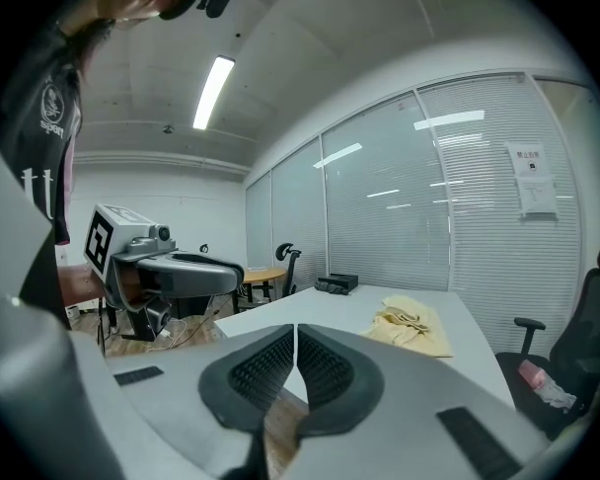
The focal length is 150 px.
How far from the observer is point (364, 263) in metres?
1.218

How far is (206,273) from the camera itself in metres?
0.117

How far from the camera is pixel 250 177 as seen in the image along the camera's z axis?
2.879 m

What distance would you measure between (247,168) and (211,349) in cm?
333.5

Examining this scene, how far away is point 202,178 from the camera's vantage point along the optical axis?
262.0 centimetres

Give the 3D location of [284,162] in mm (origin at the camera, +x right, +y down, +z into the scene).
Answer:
(-223, -1140, 2058)

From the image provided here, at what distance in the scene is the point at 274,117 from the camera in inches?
88.18

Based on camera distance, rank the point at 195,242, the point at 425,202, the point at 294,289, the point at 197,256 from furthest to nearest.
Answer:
the point at 195,242 > the point at 294,289 > the point at 425,202 > the point at 197,256

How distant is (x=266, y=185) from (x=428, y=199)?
2242 mm

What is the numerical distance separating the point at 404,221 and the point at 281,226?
1.532 m

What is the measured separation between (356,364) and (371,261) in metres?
1.260

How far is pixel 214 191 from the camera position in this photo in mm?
2770

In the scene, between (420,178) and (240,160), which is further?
(240,160)

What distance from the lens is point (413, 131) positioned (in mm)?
847

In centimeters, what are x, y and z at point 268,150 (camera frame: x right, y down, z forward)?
(-53.4, -155.0, 235.4)

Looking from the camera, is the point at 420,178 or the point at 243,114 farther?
the point at 243,114

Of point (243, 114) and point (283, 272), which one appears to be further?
point (243, 114)

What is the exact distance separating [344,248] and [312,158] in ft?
3.671

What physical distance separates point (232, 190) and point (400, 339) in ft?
11.403

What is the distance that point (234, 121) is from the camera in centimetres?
235.9

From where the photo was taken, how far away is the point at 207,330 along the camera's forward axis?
1.536 meters

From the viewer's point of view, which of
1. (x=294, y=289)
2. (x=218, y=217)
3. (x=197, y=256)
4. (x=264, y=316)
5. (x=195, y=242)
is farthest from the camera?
(x=218, y=217)

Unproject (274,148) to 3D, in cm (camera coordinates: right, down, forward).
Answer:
(-40.7, -149.0, 221.5)
